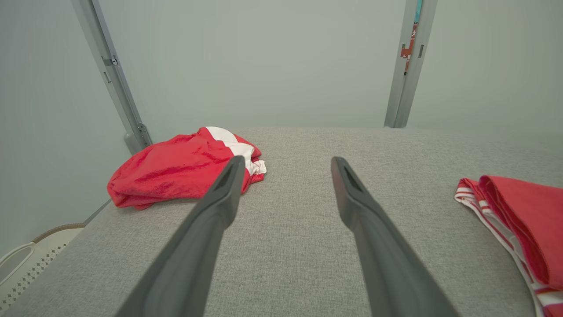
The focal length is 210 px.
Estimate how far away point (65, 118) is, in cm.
56.8
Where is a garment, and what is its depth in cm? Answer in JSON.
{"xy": [173, 171], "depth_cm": 29.2}
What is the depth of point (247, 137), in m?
0.443
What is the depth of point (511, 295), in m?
0.165
